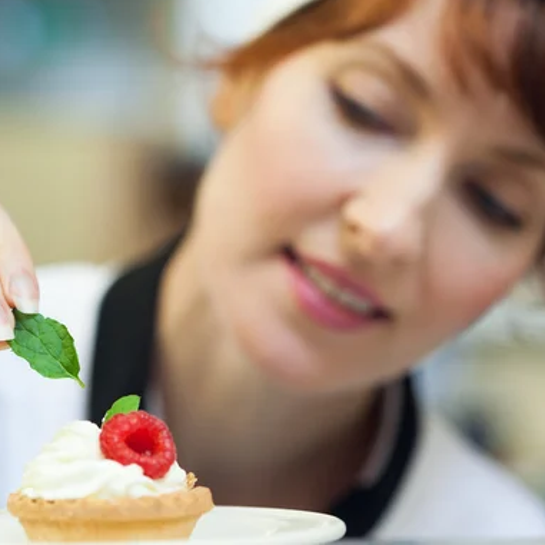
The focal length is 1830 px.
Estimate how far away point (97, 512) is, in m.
0.505
